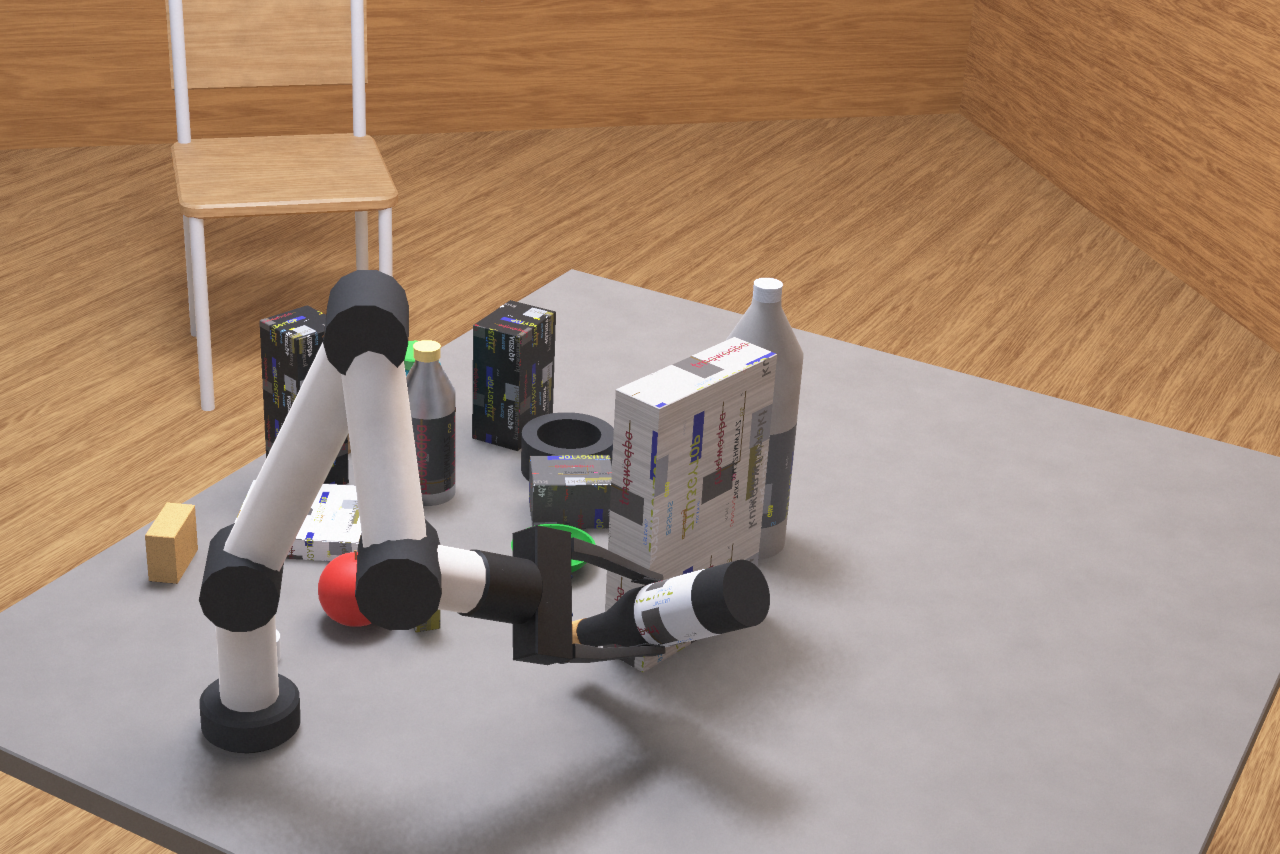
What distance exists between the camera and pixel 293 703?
1.702 m

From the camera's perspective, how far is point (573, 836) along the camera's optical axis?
5.275ft

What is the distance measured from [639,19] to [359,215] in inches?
67.30

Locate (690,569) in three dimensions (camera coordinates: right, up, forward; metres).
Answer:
(0.050, -0.141, 1.832)

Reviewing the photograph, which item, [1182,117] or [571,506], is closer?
[571,506]

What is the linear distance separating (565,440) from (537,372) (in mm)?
89

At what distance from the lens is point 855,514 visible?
7.007 ft

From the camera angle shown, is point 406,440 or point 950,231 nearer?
point 406,440

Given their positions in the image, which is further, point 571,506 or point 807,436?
point 807,436

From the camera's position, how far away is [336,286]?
1563 mm

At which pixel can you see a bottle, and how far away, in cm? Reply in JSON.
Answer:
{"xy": [681, 608], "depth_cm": 165.1}

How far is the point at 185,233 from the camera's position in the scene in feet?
13.467

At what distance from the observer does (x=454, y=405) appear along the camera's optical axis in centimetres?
207.4

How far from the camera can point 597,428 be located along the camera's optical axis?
2193 millimetres

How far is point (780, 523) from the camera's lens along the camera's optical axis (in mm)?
2031

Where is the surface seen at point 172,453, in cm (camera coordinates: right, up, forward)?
(-94.1, -5.3, 372.2)

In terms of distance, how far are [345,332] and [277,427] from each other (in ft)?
1.991

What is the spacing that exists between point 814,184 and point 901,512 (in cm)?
330.1
